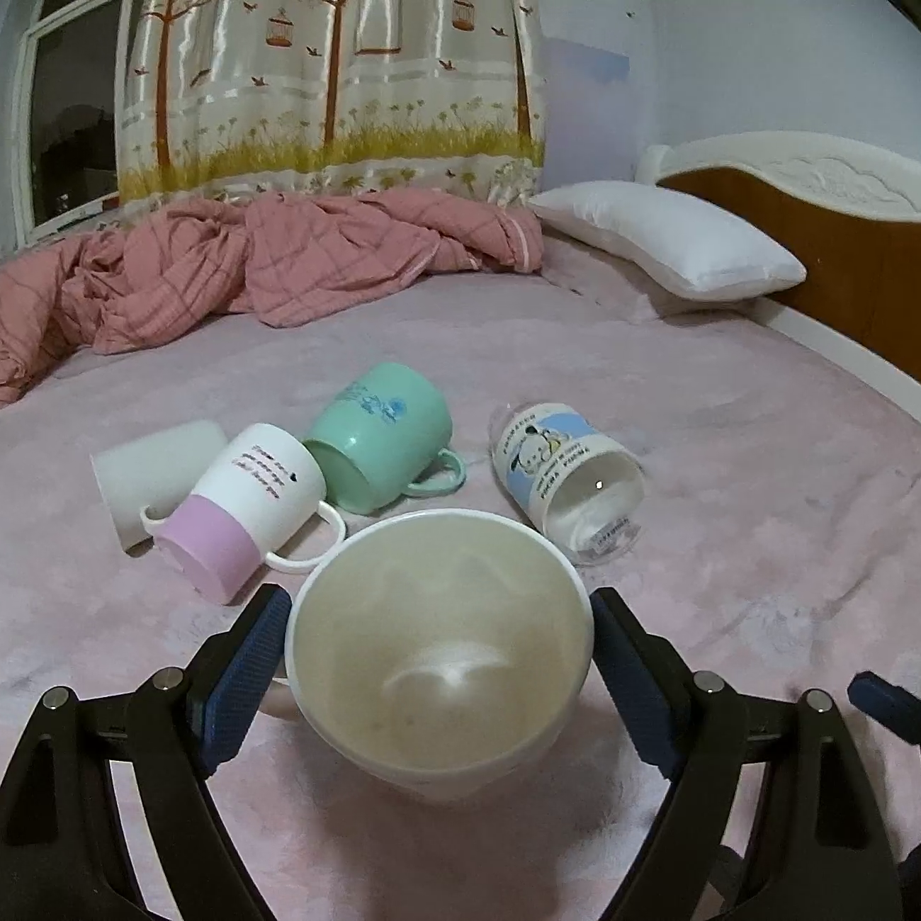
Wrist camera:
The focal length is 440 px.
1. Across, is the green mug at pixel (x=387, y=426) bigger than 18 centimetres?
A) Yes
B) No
B)
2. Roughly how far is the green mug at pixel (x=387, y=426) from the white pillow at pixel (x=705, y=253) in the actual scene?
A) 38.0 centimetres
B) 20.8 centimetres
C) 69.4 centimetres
C)
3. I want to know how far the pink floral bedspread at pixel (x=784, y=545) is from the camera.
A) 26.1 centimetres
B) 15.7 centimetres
A)
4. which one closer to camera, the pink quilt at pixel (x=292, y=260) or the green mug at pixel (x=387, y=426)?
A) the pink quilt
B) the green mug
B)
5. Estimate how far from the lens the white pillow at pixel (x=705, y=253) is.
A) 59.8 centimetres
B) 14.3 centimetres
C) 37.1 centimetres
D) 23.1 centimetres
A)
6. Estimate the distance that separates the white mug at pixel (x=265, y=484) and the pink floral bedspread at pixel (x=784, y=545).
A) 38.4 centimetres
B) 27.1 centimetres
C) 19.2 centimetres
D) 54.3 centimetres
A)
